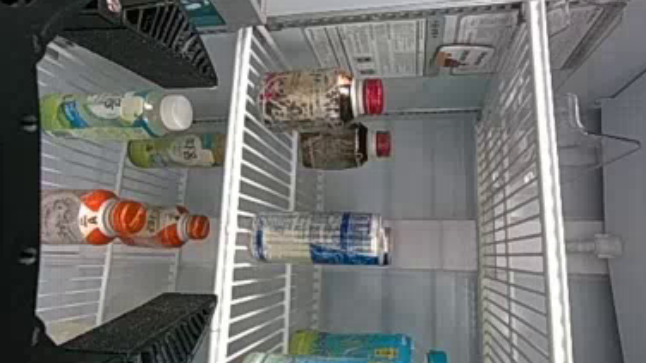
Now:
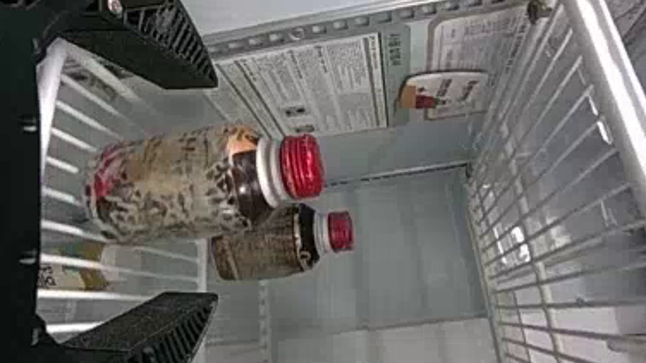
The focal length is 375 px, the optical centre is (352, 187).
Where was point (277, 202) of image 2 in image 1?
[357, 114]
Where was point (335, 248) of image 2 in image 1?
[379, 154]
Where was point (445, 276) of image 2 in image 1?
[450, 190]
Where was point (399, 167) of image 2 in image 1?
[428, 107]
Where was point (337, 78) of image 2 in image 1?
[396, 42]
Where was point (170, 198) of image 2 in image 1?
[305, 105]
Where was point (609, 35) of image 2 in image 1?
[542, 44]
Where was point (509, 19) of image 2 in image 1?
[508, 18]
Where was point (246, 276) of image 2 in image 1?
[319, 165]
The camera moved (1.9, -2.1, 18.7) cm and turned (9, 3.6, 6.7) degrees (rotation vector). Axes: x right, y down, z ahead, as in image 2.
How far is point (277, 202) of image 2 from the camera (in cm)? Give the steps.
In image 1: (357, 114)
Lens distortion: small
Without the rotation = (357, 114) rotated by (-9, -3.6, -6.7) degrees = (329, 175)
Shift in x = 329 − 277 = 52 px
Pixels from centre = 329 − 352 = -23 px
Depth = (focal length × move right − pixels from centre × move ahead) ÷ shift = (375 × 1.9 − (-23) × 18.7) ÷ 52 = (712.5 − (-430.1)) ÷ 52 = 1142.6 ÷ 52 = 22.0 cm
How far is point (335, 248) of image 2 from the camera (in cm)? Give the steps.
In image 1: (379, 154)
Lens distortion: small
Without the rotation = (379, 154) rotated by (-9, -3.6, -6.7) degrees = (355, 211)
Shift in y = 211 − 248 = -37 px
Pixels from centre = 211 − 187 = 24 px
Depth = (focal length × move down − pixels from centre × move ahead) ÷ shift = (375 × (-2.1) − 24 × 18.7) ÷ (-37) = (-787.5 − 448.8) ÷ (-37) = -1236.3 ÷ (-37) = 33.4 cm
